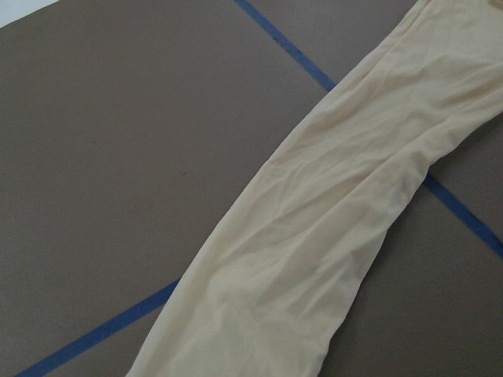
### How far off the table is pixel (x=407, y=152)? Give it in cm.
~1.7cm.

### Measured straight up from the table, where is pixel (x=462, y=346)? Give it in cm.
~0.0cm.

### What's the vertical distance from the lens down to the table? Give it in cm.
~23.5cm.

